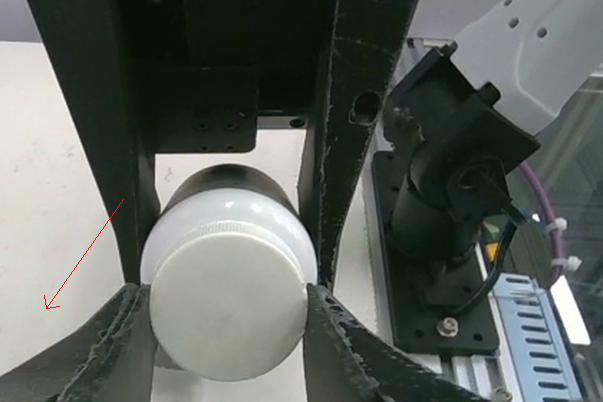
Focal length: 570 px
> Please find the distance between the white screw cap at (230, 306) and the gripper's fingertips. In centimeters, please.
1.3 centimeters
